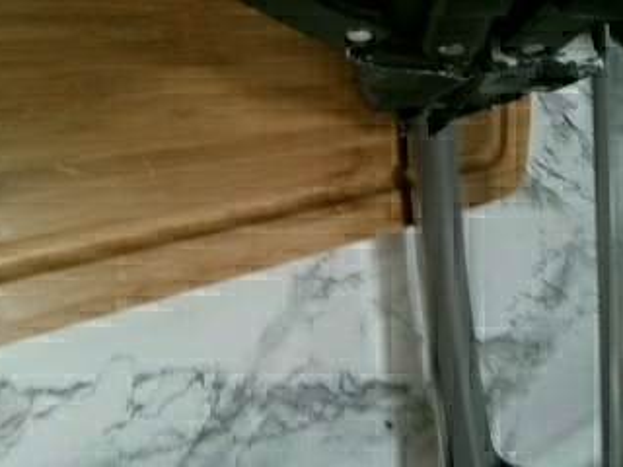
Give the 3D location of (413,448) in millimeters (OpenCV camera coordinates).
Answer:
(43, 90, 253)

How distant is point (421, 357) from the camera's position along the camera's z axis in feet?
0.830

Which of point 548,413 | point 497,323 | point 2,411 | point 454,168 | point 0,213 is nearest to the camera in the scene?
point 0,213

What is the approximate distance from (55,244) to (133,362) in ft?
0.162

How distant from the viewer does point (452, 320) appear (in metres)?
0.209

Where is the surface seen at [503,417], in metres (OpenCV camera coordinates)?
(0.091, 0.088, 0.288)

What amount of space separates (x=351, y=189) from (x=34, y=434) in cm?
11.9

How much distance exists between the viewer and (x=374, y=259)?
9.24 inches

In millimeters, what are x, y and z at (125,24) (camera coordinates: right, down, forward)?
(-47, -53, 153)

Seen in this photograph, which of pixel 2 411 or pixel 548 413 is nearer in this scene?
pixel 2 411

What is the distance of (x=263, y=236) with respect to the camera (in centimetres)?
18.2

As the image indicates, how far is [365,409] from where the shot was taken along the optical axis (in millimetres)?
236

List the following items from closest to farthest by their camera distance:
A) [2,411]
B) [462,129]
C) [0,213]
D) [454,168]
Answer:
[0,213]
[2,411]
[454,168]
[462,129]

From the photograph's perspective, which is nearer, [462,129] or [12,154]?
[12,154]

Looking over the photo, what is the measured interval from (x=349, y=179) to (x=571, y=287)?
173mm

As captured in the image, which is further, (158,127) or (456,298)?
(456,298)

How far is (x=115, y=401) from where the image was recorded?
17.9 centimetres

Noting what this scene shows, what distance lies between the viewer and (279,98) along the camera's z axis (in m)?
0.182

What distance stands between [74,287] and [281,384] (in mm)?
87

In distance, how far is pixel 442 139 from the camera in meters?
0.199

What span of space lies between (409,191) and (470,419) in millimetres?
84

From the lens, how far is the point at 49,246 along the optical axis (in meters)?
0.148

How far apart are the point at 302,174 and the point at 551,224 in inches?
6.57
